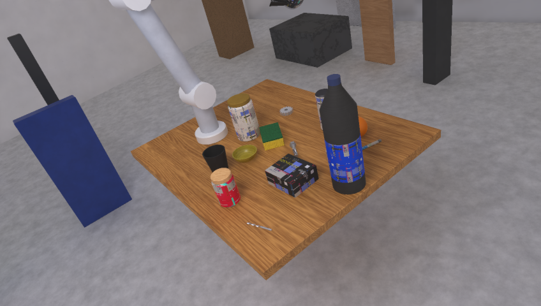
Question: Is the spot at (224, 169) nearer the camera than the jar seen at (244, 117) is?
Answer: Yes

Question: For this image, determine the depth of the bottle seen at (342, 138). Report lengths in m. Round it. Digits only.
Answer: 0.9

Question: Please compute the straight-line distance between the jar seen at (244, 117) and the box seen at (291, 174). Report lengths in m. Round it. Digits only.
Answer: 0.3

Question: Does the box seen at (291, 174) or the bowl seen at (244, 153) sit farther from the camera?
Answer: bowl

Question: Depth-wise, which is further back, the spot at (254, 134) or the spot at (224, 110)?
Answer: spot at (224, 110)

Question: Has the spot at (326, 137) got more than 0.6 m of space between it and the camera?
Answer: Yes

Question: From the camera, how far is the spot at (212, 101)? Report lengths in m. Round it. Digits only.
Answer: 1.3

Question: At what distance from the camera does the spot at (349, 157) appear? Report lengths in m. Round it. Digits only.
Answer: 0.9

